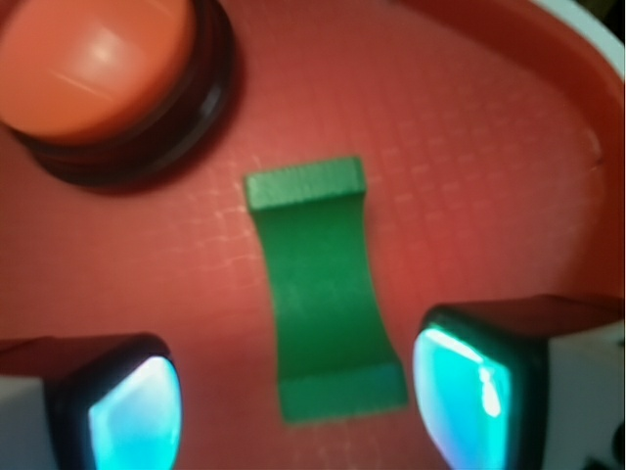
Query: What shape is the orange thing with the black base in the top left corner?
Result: It is round, with a smooth, slightly domed top.
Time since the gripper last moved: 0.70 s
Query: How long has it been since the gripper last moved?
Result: It has been 0.70 s since the gripper last moved.
Query: The spot at (254, 400) from the block seen at (322, 295), distance? Reply in plain English.
Result: ~1.7 inches
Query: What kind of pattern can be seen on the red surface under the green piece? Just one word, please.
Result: Grid
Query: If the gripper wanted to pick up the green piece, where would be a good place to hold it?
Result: Close the fingers gently on both sides of its narrower middle, so the wider ends help stop it slipping out.
